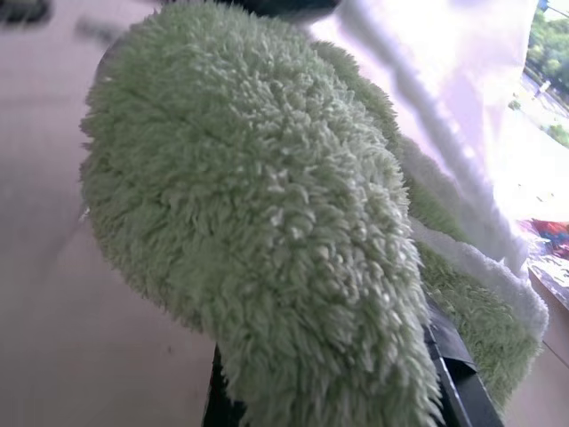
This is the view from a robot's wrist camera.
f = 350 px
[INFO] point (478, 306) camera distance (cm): 9.6
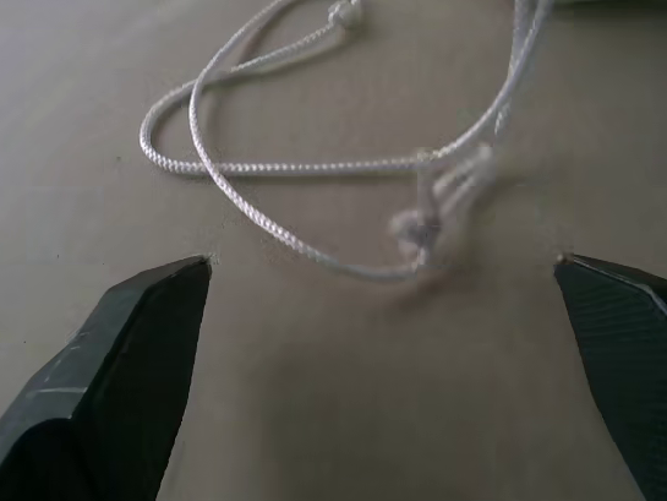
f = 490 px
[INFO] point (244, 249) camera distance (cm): 12.8
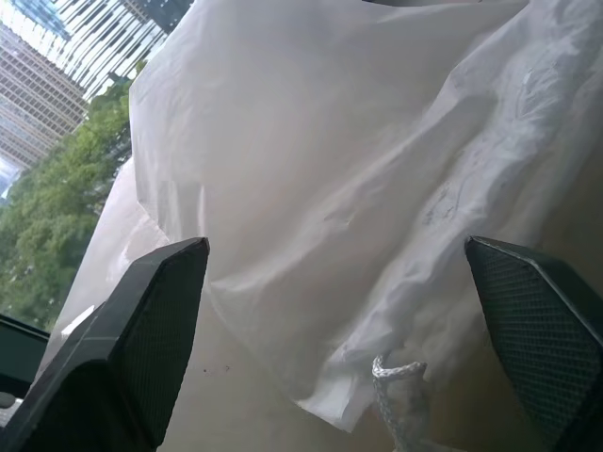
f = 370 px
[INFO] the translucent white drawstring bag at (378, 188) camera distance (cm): 12.1
